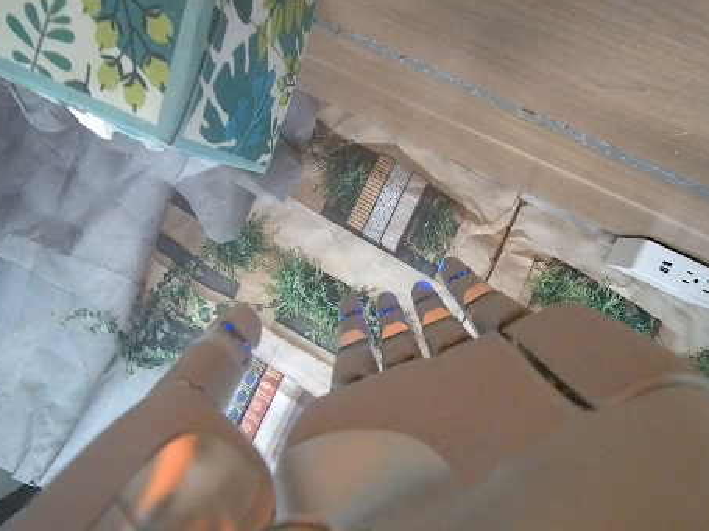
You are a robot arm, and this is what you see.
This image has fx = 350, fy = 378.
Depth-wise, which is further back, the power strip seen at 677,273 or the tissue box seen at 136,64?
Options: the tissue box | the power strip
the power strip

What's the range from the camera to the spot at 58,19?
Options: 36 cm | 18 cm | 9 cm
18 cm

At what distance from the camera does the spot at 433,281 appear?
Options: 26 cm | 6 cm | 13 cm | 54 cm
54 cm

